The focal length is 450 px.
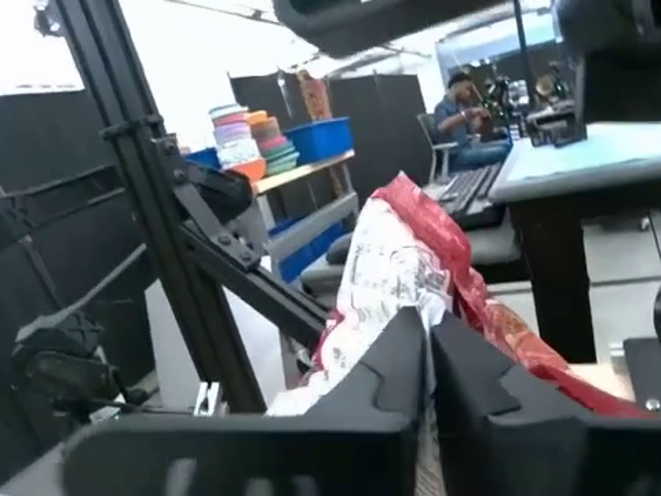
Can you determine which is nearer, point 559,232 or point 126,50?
point 126,50

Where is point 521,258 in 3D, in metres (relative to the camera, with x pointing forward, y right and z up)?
(0.505, 0.226, -0.012)

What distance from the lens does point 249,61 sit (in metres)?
2.57

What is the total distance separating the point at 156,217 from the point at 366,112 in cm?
257.3

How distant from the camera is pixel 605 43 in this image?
14.1 centimetres

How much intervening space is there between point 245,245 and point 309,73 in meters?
2.61

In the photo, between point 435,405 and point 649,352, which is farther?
point 649,352

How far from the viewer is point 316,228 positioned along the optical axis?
2.08 meters

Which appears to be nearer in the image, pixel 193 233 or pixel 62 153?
pixel 193 233

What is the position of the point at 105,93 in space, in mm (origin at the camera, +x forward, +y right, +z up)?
(304, -144, 100)

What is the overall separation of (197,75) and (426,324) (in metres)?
2.53

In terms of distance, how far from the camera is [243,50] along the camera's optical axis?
254.8cm

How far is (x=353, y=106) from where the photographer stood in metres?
2.68

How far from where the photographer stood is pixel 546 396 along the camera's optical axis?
61mm

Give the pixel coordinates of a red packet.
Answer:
(401,277)

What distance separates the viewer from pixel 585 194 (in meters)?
0.48

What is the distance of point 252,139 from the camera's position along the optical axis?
5.798 feet

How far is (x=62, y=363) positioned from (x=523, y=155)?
0.69 m
